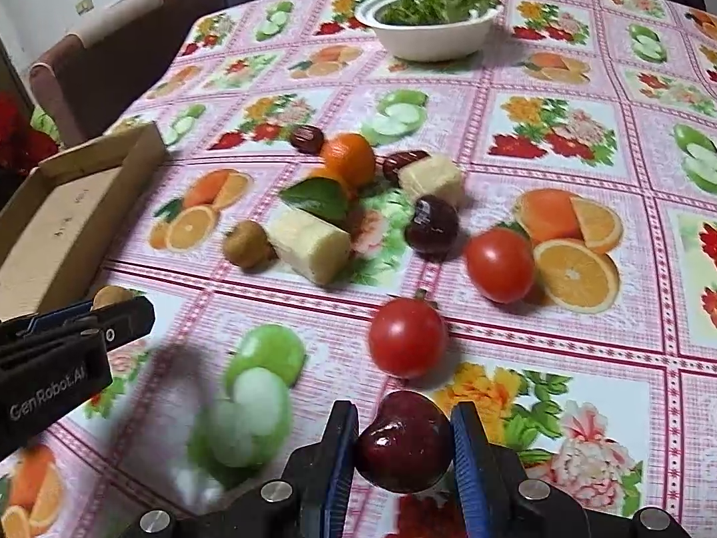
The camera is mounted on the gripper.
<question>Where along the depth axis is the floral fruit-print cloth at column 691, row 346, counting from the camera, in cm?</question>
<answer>16.3 centimeters</answer>
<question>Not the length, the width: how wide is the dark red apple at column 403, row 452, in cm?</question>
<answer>2.5 centimeters</answer>
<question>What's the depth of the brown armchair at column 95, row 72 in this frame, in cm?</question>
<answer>95.1 centimeters</answer>
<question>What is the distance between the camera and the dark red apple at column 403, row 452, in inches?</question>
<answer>4.2 inches</answer>
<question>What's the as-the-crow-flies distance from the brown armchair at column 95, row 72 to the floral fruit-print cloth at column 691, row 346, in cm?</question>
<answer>166.1 centimeters</answer>
